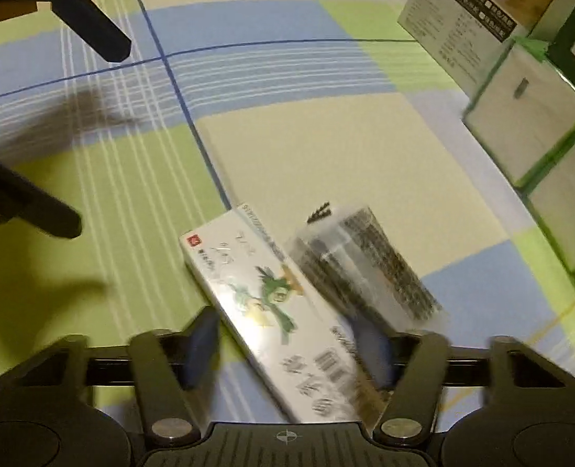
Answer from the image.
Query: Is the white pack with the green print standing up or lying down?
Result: Lying down
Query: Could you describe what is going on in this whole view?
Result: A white pack with a green printed design lies next to a smaller grey and whitish item on a checked cloth in blue, green and cream. Pale boxes or cartons with green parts sit at the upper right. Dark gripper parts show along the left and bottom edges.
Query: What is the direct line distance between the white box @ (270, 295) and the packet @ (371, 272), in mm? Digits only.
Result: 50
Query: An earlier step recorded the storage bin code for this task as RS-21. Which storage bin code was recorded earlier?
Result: The recorded storage bin code was RS-21.
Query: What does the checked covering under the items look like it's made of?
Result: It looks like woven fabric.
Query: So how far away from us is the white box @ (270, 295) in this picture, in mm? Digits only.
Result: 163
